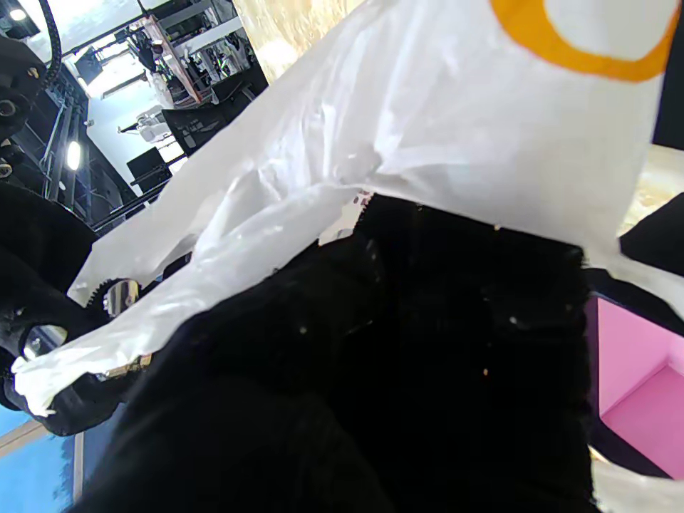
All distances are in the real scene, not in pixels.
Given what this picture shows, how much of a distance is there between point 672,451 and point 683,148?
6.47 inches

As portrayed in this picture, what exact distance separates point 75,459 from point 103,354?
59.9 centimetres

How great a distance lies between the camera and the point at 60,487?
499 millimetres

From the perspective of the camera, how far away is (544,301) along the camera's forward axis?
0.11 metres

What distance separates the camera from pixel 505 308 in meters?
0.11

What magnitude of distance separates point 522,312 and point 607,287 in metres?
0.07

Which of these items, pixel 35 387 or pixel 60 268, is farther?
pixel 60 268

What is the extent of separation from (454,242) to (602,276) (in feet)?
0.26

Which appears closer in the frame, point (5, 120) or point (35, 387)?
point (35, 387)

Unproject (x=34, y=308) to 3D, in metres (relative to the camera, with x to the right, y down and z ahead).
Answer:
(-0.095, 0.016, 0.116)

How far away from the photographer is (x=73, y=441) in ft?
1.83

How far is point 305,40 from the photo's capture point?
48.5 centimetres

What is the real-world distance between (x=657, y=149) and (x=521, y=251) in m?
0.13

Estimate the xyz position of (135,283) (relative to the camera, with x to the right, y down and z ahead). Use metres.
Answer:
(-0.073, 0.010, 0.134)

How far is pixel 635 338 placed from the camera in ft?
0.70

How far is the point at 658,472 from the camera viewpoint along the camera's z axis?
0.20m

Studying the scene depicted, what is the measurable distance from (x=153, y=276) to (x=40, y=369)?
44mm

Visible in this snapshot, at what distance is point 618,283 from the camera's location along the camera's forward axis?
150 mm

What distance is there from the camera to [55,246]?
0.17 meters

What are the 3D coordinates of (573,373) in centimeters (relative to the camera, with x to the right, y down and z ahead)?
(6.1, 3.1, 10.3)
